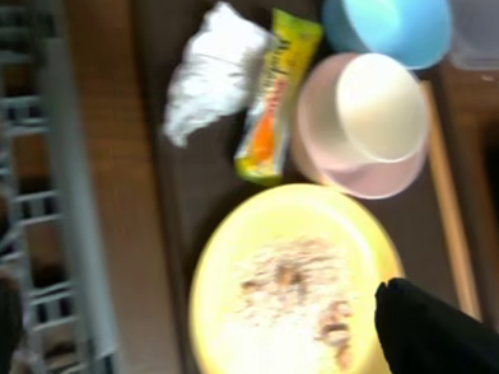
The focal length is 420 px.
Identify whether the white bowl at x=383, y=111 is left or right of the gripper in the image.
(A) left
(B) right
B

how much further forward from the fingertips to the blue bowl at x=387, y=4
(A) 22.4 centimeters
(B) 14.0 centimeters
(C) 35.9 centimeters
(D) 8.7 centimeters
C

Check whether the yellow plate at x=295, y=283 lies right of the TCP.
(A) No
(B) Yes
B

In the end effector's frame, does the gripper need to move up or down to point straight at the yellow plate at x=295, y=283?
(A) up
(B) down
B

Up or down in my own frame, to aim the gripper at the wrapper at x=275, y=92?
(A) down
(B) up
A

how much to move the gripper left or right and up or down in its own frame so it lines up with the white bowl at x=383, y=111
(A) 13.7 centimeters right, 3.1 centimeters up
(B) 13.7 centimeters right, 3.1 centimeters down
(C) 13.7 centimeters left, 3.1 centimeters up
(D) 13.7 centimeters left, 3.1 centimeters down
B

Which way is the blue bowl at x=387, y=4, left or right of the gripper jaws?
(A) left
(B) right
B

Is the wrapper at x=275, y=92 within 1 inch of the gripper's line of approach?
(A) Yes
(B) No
B

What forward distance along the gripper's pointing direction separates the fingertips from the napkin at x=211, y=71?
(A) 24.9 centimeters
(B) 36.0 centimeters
A

